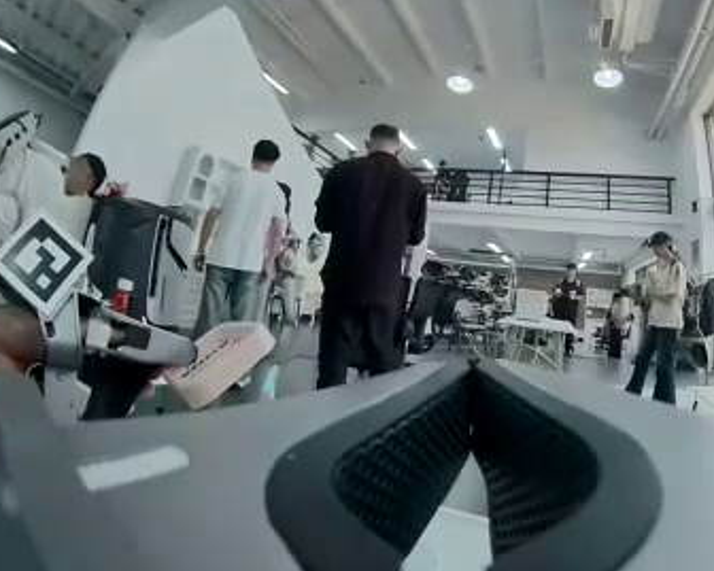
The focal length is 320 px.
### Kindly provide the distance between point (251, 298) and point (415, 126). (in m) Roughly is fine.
Approximately 5.79 m.

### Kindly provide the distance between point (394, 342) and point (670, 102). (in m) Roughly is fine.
Approximately 5.96 m.

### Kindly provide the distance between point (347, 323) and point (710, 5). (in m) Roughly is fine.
Approximately 5.29 m.

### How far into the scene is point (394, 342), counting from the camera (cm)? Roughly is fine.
Point (394, 342) sits about 177 cm away.

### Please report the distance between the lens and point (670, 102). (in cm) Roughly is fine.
That's 302 cm.

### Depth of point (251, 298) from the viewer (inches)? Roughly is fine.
Its depth is about 97 in.

